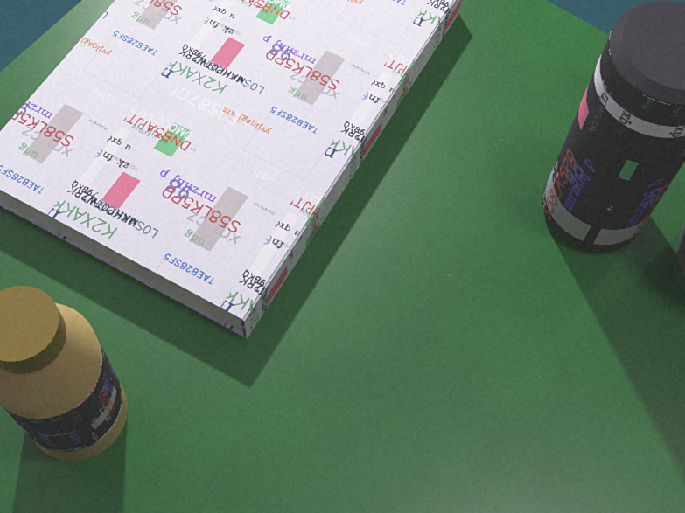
The z-distance from the camera to the can at 627,129 is 40.2 cm.
The distance from the can at 627,129 to the spot at pixel 566,301 is 11.0 cm.
In terms of distance to the camera, between the spot at pixel 17,304 and the spot at pixel 102,425 the larger belongs to the spot at pixel 102,425.
Depth-wise, of the bottle at 55,376 and the spot at pixel 379,405, the nearer is the bottle at 55,376.
The distance from the camera to the spot at pixel 12,420 is 44.6 cm.
The Euclidean distance from the spot at pixel 17,304 to the bottle at 55,376 measures 3.1 cm.
Relative to the camera, the spot at pixel 105,211 sits at a depth of 47.1 cm.
